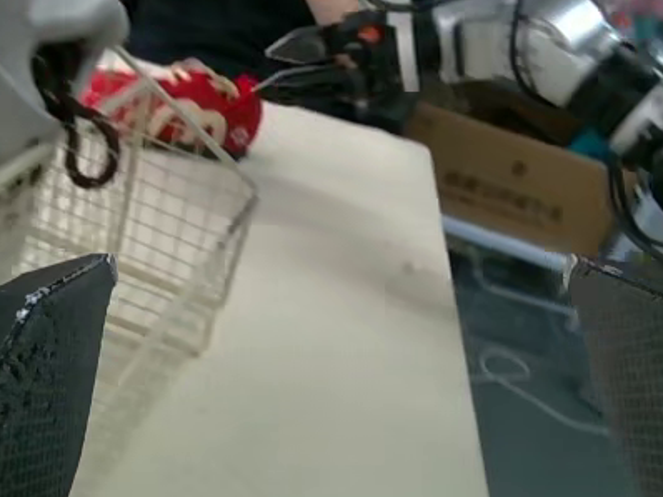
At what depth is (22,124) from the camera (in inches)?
8.22

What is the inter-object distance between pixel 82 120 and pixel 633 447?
19.3 cm

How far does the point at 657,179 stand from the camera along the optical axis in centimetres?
43.2

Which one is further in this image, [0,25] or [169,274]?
[169,274]

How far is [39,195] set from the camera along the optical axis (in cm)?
24.6

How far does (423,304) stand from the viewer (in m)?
0.456

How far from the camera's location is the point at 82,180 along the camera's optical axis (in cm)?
21.5

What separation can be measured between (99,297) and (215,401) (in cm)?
24.9

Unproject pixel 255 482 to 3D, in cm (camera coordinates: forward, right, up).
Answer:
(30.1, -3.4, -10.6)

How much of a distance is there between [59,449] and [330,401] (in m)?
0.290

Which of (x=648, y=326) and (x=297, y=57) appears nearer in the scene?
(x=648, y=326)

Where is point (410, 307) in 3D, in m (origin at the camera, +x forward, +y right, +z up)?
(0.451, 0.053, -0.039)

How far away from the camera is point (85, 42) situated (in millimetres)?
226

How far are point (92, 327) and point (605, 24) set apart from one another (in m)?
0.435

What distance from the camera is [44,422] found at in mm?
73

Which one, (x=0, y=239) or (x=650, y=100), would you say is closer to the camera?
(x=0, y=239)

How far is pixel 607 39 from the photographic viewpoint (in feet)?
1.415

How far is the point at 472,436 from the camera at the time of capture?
37.2 centimetres

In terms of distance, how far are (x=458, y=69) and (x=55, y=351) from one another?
446 millimetres

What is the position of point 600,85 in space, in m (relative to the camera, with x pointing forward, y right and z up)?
(0.432, 0.173, 0.105)

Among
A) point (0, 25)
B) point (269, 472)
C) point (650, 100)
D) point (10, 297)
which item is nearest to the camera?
point (10, 297)

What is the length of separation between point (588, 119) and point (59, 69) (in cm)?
35.2

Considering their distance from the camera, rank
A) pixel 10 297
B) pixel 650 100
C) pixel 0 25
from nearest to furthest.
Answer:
pixel 10 297 → pixel 0 25 → pixel 650 100
